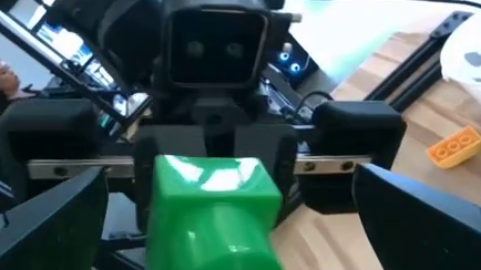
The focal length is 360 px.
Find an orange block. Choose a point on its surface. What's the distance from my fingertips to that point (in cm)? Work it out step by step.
Where the fingertips would meet: at (239, 187), depth ≈ 10.9 cm
Orange block: at (461, 146), depth ≈ 48.3 cm
Ahead = object depth - fingertip depth = 48.3 - 10.9 = 37.4 cm
Right of the fingertips ≈ 33.6 cm
Down from the fingertips ≈ 0.9 cm
Distance = √(ahead² + right² + down²) = √(37.4² + 33.6² + 0.9²) = 50.3 cm
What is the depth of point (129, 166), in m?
0.17
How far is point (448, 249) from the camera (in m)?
0.07
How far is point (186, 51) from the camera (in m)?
0.17
